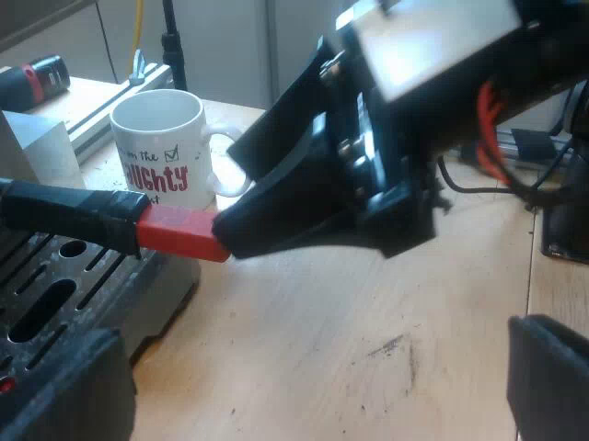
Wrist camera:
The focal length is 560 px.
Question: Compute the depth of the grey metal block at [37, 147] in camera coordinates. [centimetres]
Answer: 47.7 cm.

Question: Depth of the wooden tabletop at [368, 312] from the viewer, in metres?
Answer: 0.432 m.

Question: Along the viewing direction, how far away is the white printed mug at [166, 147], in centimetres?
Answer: 47.1 cm.

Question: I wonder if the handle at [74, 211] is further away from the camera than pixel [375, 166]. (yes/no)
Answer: Yes.

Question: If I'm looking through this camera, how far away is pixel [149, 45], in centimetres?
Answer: 107.2 cm.

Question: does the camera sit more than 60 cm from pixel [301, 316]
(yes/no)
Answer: No.

